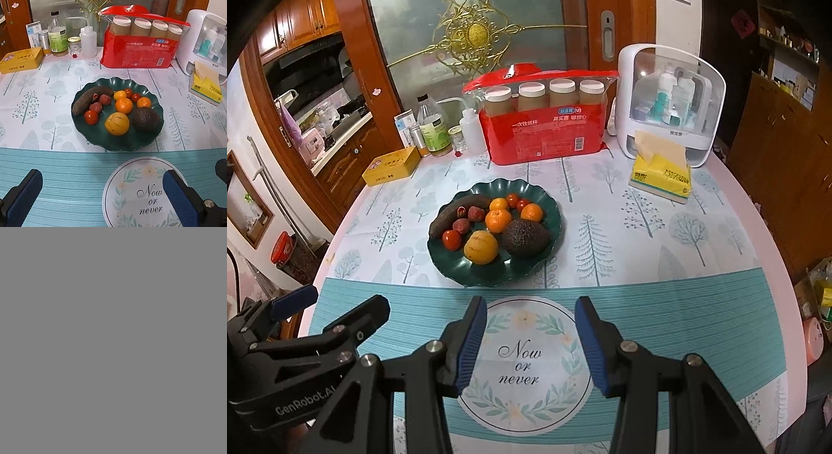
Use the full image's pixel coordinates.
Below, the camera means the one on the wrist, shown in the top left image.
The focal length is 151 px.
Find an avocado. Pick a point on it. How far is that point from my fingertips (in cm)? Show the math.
Where the fingertips would meet: at (100, 168), depth ≈ 13.1 cm
Avocado: at (145, 119), depth ≈ 33.2 cm
Forward = object depth - fingertip depth = 33.2 - 13.1 = 20.1 cm
Right of the fingertips ≈ 10.1 cm
Down from the fingertips ≈ -5.7 cm
Distance = √(forward² + right² + down²) = √(20.1² + 10.1² + (-5.7)²) = 23.2 cm
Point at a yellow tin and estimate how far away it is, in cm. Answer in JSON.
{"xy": [20, 60], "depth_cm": 47.7}
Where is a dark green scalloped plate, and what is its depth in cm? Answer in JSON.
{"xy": [150, 143], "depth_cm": 35.7}
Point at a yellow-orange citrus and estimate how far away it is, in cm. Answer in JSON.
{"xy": [117, 124], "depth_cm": 32.3}
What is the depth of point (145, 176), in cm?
31.3
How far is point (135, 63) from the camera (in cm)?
50.0
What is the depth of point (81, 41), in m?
0.50
